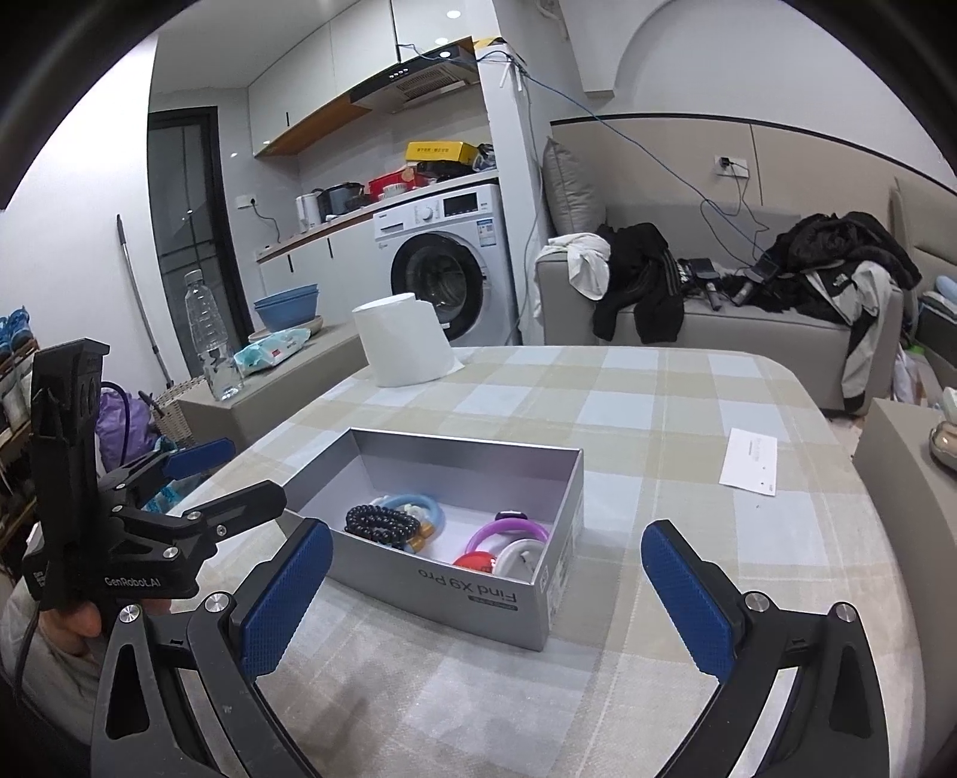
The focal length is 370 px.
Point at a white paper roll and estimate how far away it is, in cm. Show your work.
Pixel: (407, 347)
Edges: (392, 296), (421, 382)
Span in the image = √((421 - 392)² + (382 - 296)²) = 91 px
Real span ≈ 12.8 cm
Depth = focal length × real span / span in the image = 370 × 12.8 / 91 = 52.0 cm
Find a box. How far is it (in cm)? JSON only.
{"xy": [477, 479], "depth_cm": 24.8}
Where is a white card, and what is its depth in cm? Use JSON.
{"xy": [749, 468], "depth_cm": 24.4}
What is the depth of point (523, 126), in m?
1.053
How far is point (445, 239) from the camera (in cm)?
130.8
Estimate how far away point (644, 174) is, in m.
1.333
